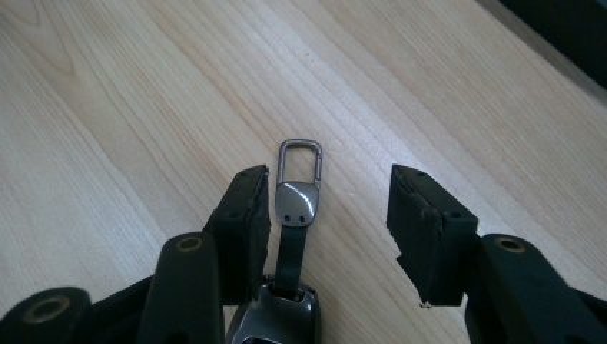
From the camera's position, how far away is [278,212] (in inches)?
5.68

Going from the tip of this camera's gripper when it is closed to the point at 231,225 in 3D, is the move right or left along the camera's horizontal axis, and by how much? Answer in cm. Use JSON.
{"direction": "left", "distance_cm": 2.6}

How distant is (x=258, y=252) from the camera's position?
0.08 m

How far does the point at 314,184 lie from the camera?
14.9 cm

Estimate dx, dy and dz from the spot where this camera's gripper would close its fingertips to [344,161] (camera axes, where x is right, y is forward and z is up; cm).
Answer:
(1.2, 4.3, 1.2)

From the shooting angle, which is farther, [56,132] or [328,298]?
[56,132]

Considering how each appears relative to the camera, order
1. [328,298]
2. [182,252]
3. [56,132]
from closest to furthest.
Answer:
[182,252]
[328,298]
[56,132]

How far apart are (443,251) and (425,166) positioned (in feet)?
0.29

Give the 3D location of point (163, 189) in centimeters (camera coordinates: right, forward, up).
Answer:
(-7.1, 15.8, -0.9)

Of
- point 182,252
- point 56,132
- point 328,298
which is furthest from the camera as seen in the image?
point 56,132

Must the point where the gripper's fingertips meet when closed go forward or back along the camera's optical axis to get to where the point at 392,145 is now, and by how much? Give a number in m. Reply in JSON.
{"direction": "forward", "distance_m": 0.043}

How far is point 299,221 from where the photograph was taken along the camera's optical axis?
14.4 cm

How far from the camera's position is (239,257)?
74 millimetres

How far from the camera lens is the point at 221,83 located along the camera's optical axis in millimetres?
166

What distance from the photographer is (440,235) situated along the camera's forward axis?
72 millimetres

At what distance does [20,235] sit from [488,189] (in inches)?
9.28

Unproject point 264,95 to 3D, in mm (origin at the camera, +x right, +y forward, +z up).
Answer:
(-20, 163, 40)

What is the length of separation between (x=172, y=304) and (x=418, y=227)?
0.06m

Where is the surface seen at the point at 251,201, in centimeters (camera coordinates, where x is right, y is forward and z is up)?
(-1.3, 8.0, -0.8)

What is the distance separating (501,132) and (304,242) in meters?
0.11

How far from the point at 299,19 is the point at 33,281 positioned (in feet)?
0.63

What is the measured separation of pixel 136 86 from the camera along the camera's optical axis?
0.17 meters

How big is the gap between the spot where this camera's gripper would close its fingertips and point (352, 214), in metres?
0.04

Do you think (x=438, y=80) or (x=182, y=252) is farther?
(x=438, y=80)

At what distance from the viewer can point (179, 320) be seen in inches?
1.96

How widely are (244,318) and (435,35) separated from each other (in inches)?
6.59
